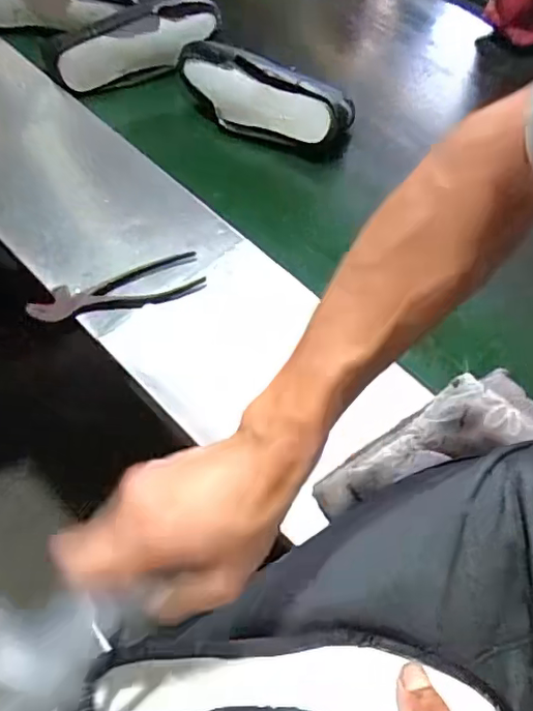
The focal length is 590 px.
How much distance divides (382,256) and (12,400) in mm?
931

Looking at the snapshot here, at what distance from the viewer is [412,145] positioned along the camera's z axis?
0.954m

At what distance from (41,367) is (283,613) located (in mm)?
807

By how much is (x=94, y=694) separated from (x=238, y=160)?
0.766m

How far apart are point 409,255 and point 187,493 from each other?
0.191 m

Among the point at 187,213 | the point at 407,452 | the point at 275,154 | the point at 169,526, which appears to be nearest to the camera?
the point at 169,526

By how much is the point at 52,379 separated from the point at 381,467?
0.746 metres

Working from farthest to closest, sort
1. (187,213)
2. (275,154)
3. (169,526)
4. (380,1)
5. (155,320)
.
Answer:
1. (380,1)
2. (275,154)
3. (187,213)
4. (155,320)
5. (169,526)

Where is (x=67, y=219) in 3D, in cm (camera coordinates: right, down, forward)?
(-24.1, -16.8, 74.6)

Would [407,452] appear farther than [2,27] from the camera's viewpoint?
No

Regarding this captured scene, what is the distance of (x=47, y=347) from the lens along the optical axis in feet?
3.536

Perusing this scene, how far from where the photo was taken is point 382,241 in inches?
13.98

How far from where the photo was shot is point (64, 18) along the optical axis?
0.982 metres

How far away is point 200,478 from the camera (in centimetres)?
35.5

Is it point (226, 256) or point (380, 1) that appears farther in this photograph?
point (380, 1)

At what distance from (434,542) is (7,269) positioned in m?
0.845

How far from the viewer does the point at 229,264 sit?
2.410 feet

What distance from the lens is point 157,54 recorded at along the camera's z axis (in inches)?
37.59

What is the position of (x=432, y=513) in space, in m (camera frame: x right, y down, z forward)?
(0.120, 0.114, 0.419)

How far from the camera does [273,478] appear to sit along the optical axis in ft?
1.135

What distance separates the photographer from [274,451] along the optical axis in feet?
1.151

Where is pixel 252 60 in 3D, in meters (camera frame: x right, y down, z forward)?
(-0.020, -0.438, 0.858)

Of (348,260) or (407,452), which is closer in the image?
(348,260)
